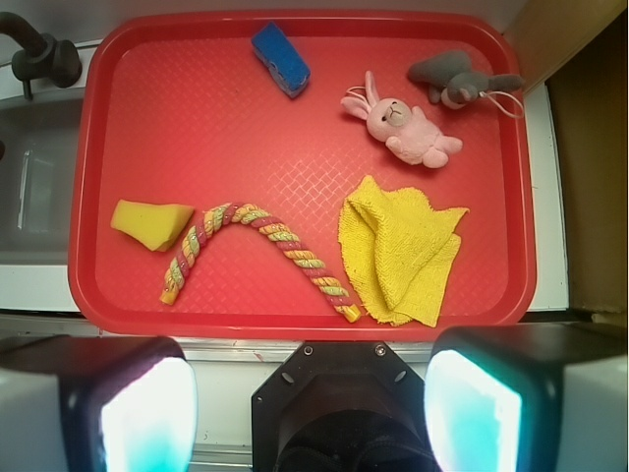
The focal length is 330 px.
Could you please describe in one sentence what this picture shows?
A camera above a gripper looks down at a red tray holding two plush toys, a twisted rope, a cloth and two small blocks or sponges, with a sink to the left.
How far is the red tray at (128, 128) from me, looking through this camera? No need to be exact.
31 cm
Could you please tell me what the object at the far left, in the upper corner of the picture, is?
A dark faucet
Compute the depth of the blue sponge at (280, 57) in camera coordinates. No need to be exact.
30 cm
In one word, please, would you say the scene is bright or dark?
Bright
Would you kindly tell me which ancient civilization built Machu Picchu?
Machu Picchu was built by the Inca.
